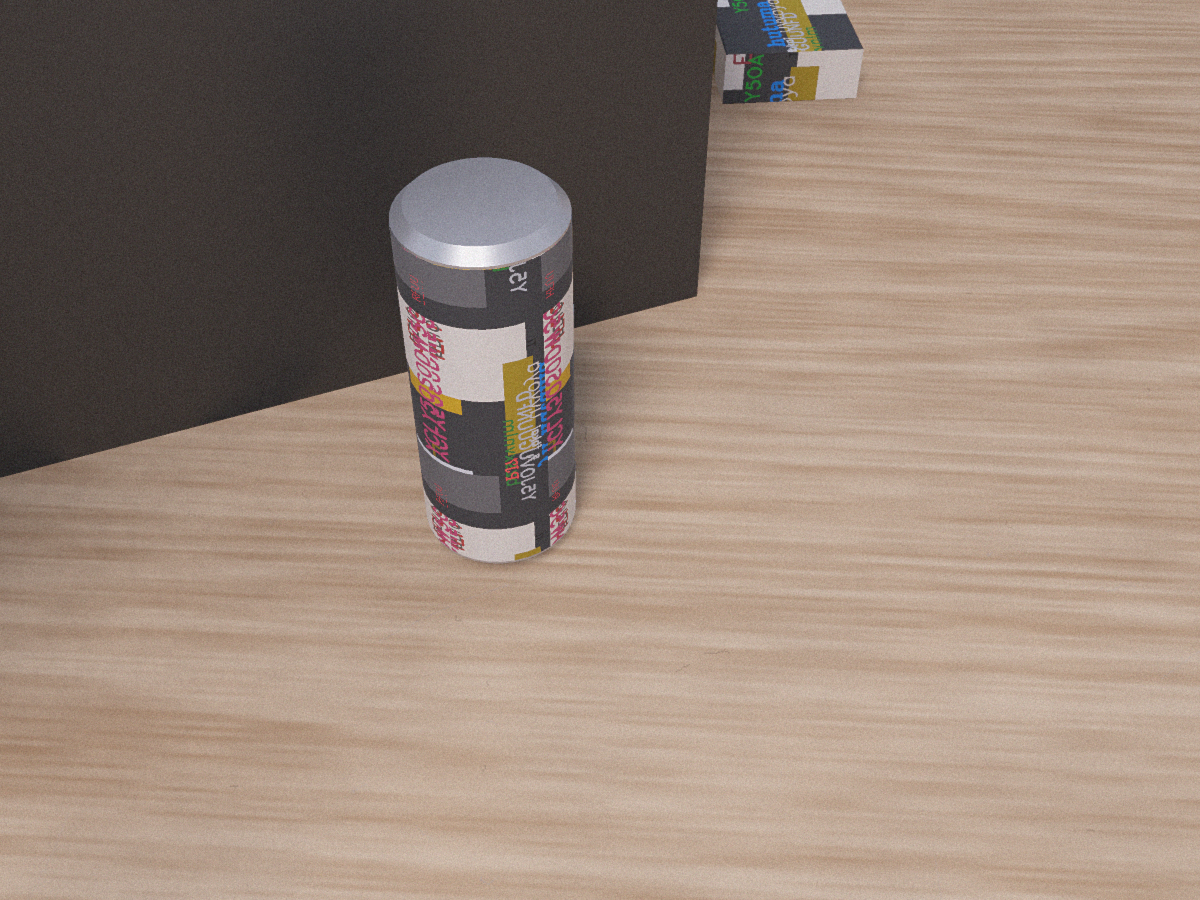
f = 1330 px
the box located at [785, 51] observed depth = 66.2 cm
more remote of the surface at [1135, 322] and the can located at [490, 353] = The surface at [1135, 322]
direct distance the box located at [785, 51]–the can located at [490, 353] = 34.4 cm
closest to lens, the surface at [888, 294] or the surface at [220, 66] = The surface at [220, 66]
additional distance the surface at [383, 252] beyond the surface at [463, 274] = 12.0 cm
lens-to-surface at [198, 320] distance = 47.8 cm
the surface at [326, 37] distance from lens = 42.6 cm
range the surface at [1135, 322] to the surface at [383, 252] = 31.2 cm
